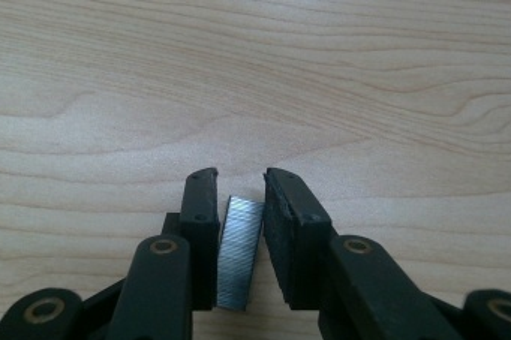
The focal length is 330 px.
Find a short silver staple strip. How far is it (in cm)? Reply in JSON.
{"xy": [240, 250], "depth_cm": 10.7}
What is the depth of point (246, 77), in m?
0.128
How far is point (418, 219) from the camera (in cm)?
11.8
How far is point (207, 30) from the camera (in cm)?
13.2
